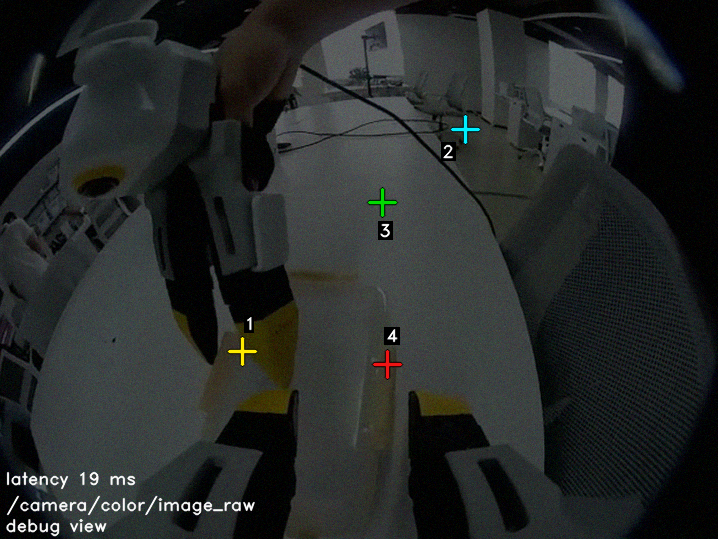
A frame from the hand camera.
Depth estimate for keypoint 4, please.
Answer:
20.0 cm
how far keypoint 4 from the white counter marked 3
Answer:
26.2 cm
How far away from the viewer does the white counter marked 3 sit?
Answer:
38.0 cm
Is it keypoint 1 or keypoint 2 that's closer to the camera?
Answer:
keypoint 1
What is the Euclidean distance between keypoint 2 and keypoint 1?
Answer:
435.4 cm
